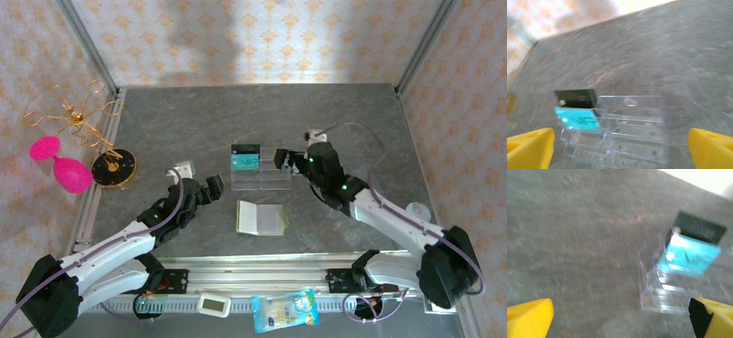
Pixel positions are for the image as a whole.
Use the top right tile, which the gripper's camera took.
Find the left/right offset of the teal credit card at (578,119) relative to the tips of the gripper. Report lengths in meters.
Left by 0.08 meters

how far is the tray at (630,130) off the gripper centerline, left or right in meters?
Right by 0.02 meters

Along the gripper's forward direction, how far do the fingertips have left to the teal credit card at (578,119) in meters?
Around 0.13 meters

